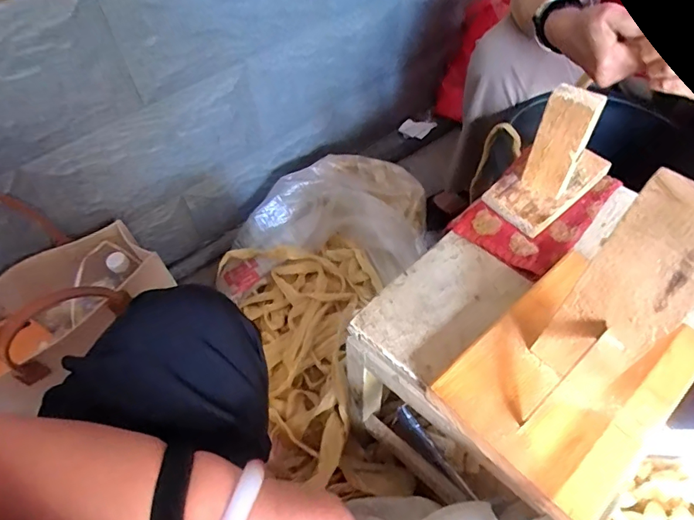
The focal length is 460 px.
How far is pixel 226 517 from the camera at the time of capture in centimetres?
30.5

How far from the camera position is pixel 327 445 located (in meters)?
0.679

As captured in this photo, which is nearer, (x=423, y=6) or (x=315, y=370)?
(x=315, y=370)

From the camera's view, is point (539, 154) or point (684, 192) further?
point (539, 154)

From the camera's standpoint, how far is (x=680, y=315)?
260mm

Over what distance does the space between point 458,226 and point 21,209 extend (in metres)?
0.675

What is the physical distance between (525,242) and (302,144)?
701 millimetres

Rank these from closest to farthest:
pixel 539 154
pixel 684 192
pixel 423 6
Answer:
pixel 684 192 → pixel 539 154 → pixel 423 6

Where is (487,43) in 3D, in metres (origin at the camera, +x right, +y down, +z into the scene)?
(0.233, -0.357, 0.753)

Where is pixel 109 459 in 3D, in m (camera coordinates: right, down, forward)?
(-0.159, 0.133, 0.305)

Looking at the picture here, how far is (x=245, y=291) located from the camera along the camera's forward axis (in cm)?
85.8

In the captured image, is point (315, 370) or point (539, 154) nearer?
point (539, 154)

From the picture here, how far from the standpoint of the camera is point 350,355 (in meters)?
0.474

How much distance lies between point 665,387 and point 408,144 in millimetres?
990

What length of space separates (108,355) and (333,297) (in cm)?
48.0

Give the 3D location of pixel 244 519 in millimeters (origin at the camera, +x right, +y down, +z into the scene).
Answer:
(-69, 174, 306)

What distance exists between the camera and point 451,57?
1238mm

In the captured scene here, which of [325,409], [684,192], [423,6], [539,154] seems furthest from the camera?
[423,6]

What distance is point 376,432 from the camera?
2.069ft

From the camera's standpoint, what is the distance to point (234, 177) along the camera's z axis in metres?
0.956

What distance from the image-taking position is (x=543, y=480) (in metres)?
0.324

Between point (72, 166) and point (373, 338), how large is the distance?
585mm

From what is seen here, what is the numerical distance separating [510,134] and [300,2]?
44.4 centimetres
